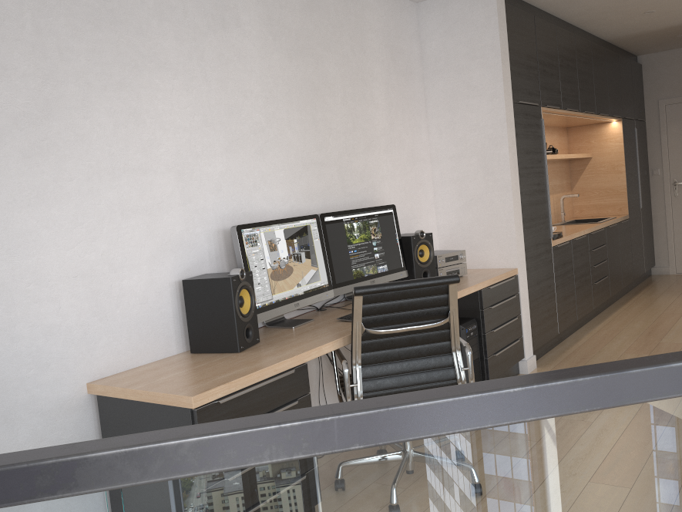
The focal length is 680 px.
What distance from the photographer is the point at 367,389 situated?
9.77 ft

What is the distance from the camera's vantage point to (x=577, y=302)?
5832 millimetres

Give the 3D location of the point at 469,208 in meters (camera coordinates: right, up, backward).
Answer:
(0.92, 0.34, -4.89)

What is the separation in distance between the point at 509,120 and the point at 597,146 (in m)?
3.31

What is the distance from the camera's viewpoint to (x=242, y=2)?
11.2 feet

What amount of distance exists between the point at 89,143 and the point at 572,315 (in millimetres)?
4293

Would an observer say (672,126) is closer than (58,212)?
No

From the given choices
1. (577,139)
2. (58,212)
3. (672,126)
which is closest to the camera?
(58,212)

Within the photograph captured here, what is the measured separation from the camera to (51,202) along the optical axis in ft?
8.37

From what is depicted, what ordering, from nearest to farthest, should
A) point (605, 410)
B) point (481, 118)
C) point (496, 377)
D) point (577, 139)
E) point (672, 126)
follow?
point (605, 410)
point (496, 377)
point (481, 118)
point (577, 139)
point (672, 126)

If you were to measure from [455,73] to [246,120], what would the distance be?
1987mm

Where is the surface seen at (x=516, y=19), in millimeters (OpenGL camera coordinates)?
(1264, 1699, -4885)

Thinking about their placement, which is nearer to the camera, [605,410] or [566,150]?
[605,410]

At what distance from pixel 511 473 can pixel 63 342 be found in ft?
6.83

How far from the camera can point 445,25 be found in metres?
4.82

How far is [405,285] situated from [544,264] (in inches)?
105

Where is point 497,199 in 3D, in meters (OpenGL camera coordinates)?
(1.09, 0.40, -4.76)

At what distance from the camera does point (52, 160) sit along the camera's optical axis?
256cm

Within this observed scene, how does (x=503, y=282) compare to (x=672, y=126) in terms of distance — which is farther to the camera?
(x=672, y=126)

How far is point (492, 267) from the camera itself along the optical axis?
485 cm

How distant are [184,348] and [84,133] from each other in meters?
1.02

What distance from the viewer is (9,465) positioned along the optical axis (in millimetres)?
804

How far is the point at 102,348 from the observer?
2.71 m
